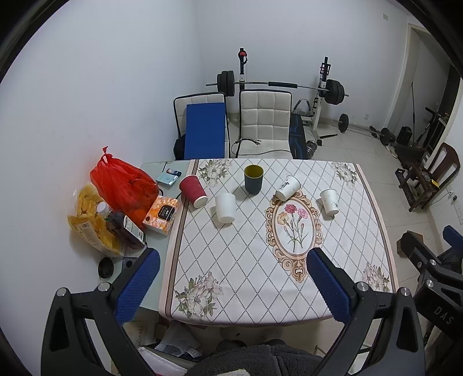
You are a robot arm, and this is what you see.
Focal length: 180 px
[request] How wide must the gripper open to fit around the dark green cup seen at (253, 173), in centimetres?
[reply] Approximately 6.7 centimetres.
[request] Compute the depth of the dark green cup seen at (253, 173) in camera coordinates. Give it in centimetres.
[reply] Approximately 70.2 centimetres.
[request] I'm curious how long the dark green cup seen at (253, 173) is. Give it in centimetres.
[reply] Approximately 11.9 centimetres.
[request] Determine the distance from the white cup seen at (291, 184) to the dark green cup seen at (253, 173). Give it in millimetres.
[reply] Approximately 162 millimetres.
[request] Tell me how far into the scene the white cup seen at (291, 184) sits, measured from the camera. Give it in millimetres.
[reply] Approximately 680 millimetres.
